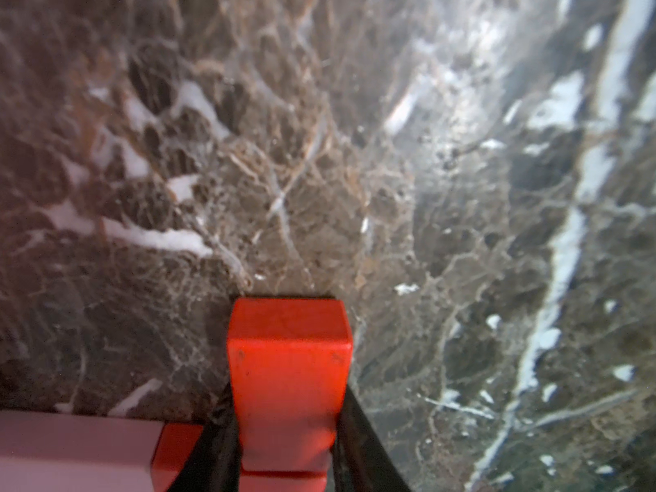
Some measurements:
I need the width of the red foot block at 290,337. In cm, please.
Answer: 2.8
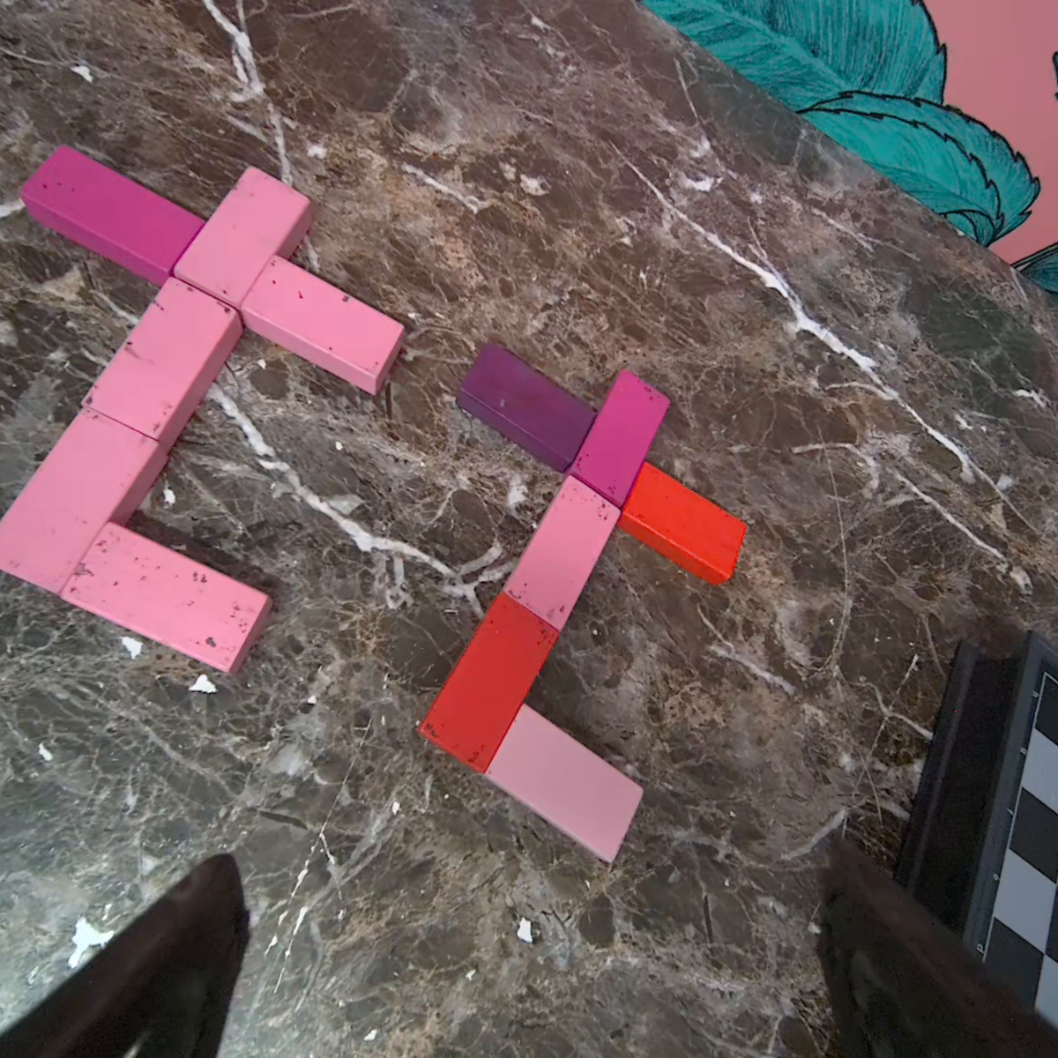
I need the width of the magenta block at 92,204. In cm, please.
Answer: 3.2
